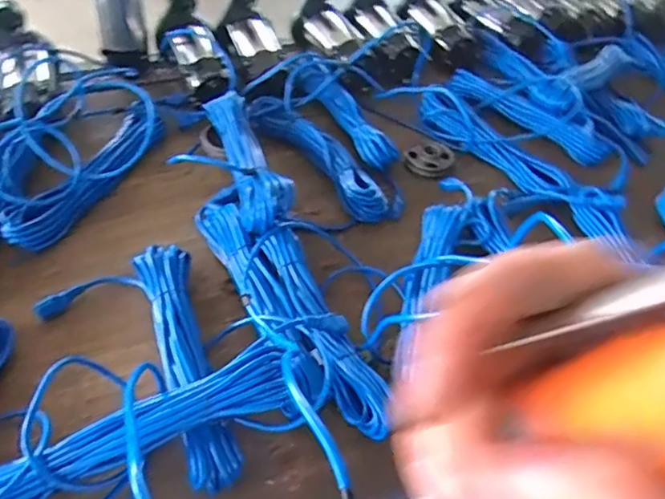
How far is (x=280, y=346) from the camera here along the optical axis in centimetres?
67.2

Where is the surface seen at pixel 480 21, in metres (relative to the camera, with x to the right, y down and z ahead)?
(0.362, -0.557, 1.414)

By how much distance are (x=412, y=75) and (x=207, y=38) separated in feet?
1.415

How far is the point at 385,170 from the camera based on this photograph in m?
1.015

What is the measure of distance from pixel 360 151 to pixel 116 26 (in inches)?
21.48

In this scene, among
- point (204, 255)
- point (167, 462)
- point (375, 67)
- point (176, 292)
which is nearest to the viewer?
point (167, 462)

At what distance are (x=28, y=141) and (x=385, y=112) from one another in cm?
65.6

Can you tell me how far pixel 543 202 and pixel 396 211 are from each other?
0.243 metres

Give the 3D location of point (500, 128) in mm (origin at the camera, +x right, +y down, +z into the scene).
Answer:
(347, -249, 1195)

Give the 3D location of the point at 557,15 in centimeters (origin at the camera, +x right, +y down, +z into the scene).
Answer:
(54.1, -56.1, 139.1)

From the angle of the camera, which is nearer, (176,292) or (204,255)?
(176,292)

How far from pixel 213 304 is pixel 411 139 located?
1.668 ft

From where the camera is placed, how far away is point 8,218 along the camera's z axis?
0.832 m

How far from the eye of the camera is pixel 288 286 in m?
0.786

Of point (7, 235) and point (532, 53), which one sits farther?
point (532, 53)

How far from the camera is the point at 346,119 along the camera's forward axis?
109.9 cm

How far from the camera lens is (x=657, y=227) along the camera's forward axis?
111.6 centimetres

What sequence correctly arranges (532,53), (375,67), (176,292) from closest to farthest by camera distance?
(176,292) < (375,67) < (532,53)

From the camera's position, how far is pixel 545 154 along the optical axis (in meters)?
1.161

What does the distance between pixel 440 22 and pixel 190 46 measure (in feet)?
1.935

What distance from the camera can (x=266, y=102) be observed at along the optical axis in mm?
1090

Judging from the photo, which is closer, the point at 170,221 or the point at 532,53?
the point at 170,221

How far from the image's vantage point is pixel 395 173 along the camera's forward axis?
3.435 ft
